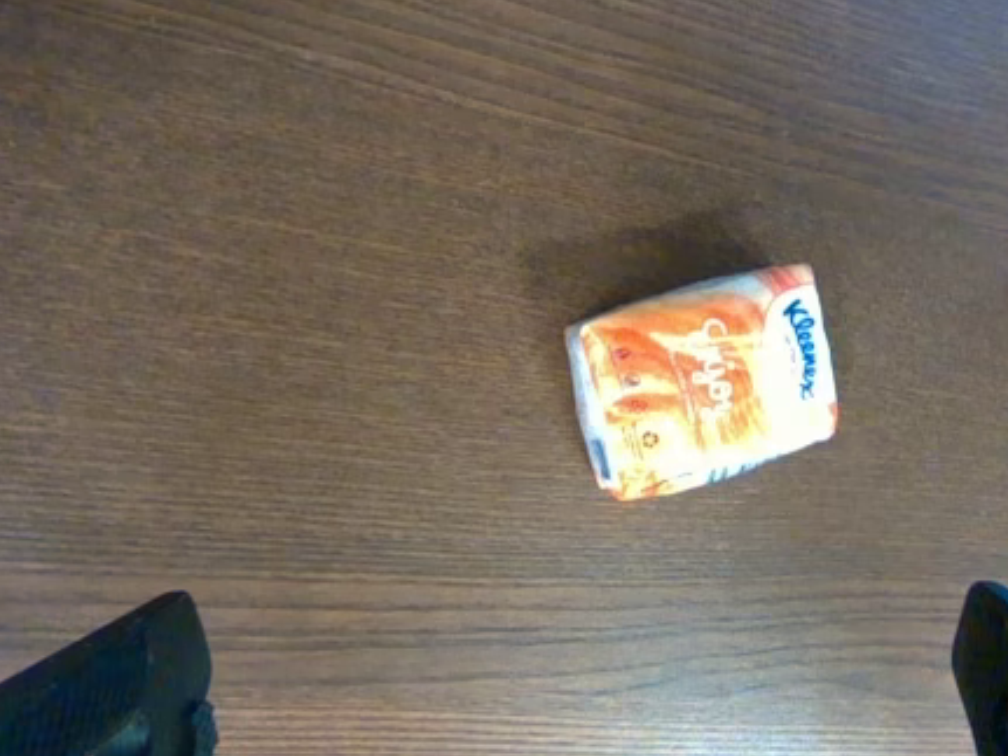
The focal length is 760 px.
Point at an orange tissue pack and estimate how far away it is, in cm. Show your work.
Position in the image: (702, 368)
Edges: (578, 415), (830, 352)
Size in the image = sqrt((830 - 578)^2 + (415 - 352)^2) = 260 px
True size ≈ 7.7 cm
Distance from the camera = focal length * true size / size in the image = 760 * 7.7 / 260 = 22.5 cm
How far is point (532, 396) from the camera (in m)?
0.230
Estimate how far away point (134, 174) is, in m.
0.201
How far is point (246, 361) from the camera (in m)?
0.209
